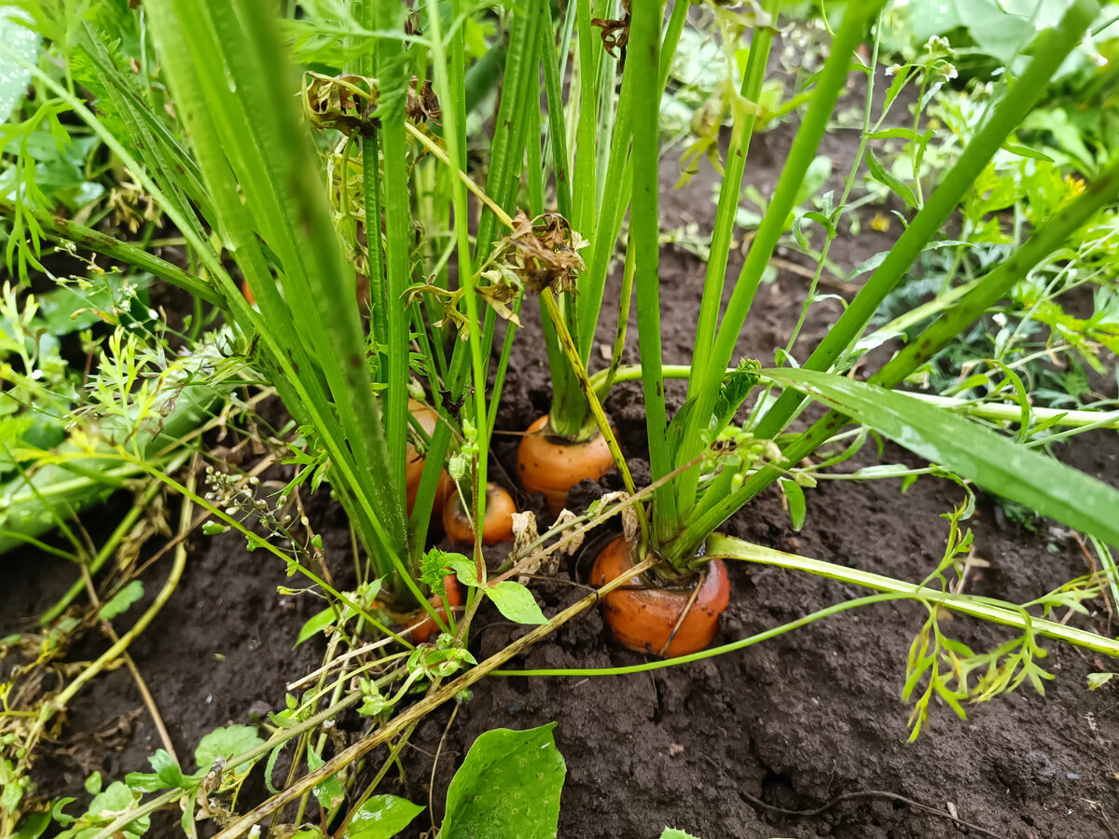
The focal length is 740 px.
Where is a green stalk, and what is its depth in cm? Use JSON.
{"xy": [375, 233], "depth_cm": 20.2}
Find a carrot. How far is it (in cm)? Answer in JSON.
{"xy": [660, 605], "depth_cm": 25.0}
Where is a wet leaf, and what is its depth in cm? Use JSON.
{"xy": [226, 744], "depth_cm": 25.1}
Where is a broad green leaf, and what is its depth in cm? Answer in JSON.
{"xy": [498, 593], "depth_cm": 20.1}
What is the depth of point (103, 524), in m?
0.351
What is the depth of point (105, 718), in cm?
28.7
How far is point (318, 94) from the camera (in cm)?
18.3
